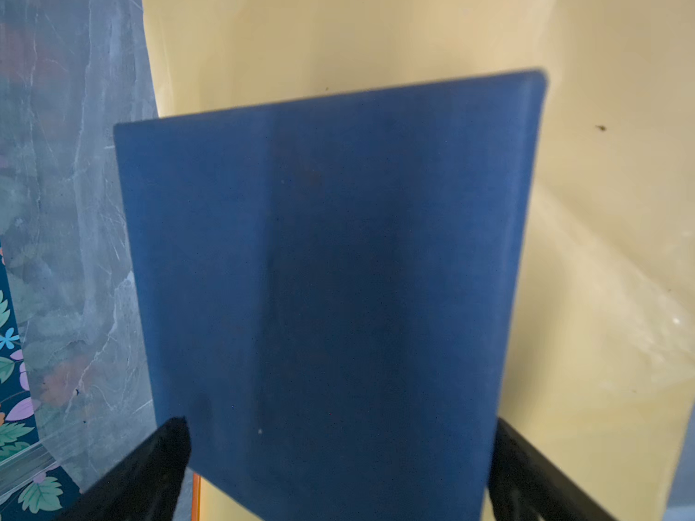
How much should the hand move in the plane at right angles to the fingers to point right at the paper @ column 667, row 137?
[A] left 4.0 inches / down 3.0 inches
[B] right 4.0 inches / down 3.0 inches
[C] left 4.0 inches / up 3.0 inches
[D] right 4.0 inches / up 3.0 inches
[D] right 4.0 inches / up 3.0 inches
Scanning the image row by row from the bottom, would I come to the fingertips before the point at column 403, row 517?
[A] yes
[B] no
[B] no
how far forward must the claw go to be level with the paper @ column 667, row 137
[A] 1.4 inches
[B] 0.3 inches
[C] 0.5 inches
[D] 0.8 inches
[A] 1.4 inches
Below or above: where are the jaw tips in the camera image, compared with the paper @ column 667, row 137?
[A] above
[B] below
[B] below
